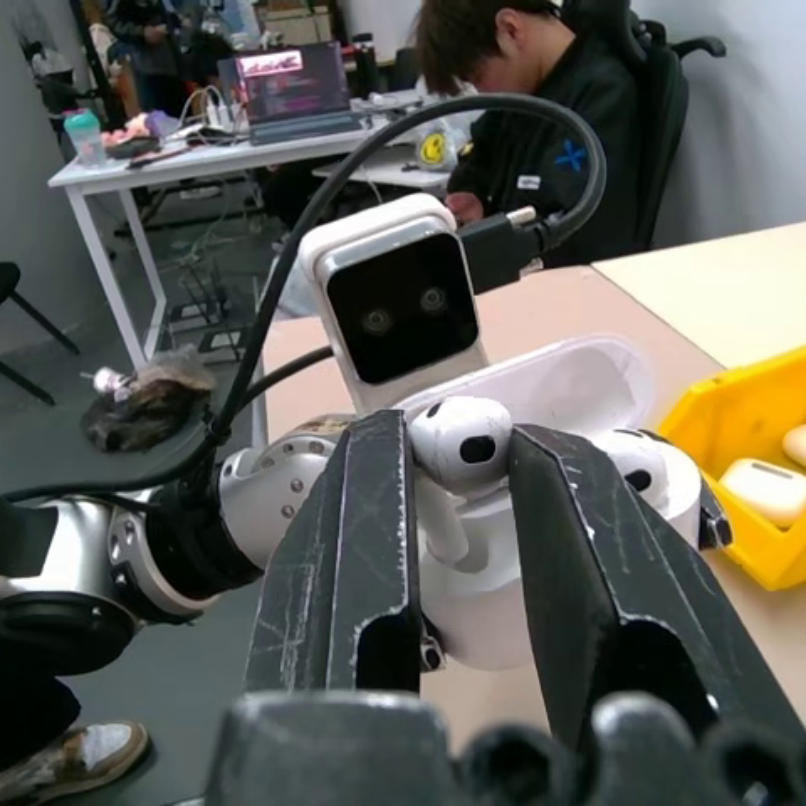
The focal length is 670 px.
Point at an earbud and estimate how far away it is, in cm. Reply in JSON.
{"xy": [462, 435], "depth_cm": 10.3}
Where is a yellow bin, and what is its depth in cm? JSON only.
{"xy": [731, 418], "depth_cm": 41.2}
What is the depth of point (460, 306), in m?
0.195
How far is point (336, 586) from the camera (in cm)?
6.1
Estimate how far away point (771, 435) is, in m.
0.430
